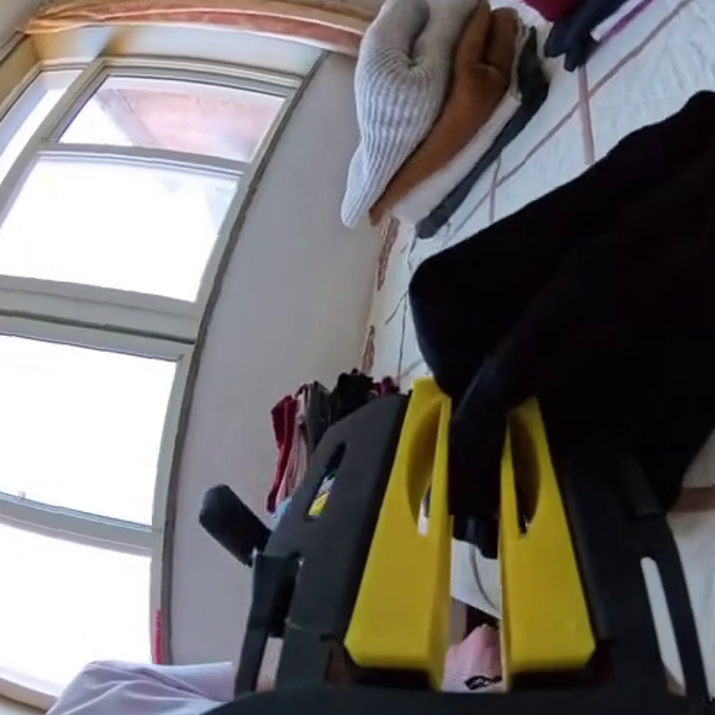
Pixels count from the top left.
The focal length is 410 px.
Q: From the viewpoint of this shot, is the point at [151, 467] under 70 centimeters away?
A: no
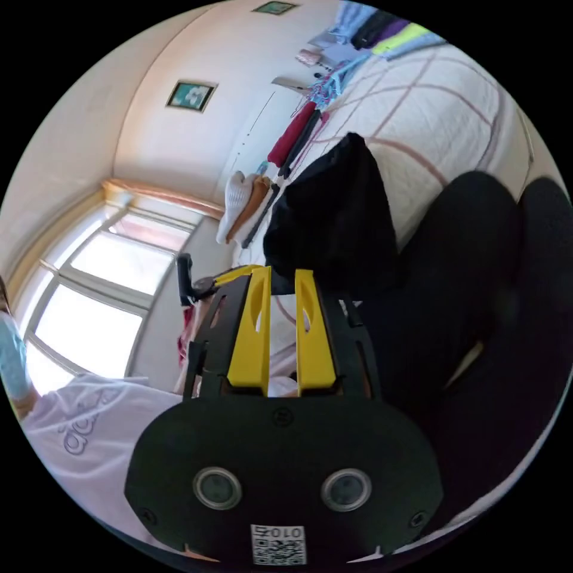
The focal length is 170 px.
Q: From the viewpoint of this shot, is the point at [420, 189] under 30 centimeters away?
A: yes
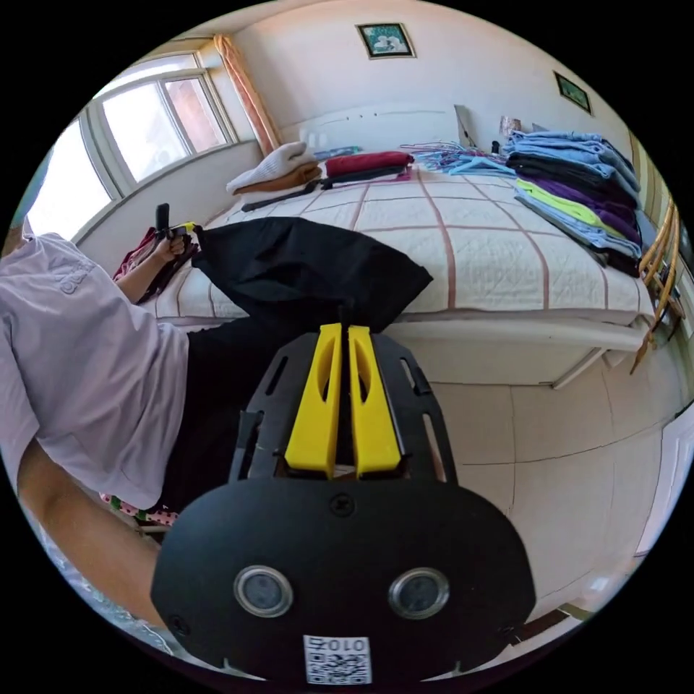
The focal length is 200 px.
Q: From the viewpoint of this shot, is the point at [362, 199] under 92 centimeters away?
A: yes
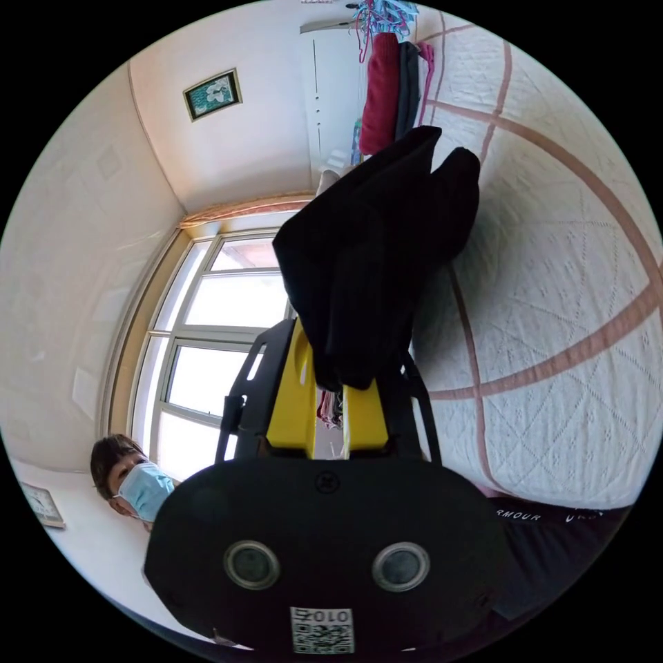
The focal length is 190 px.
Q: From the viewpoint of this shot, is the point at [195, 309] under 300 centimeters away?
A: yes
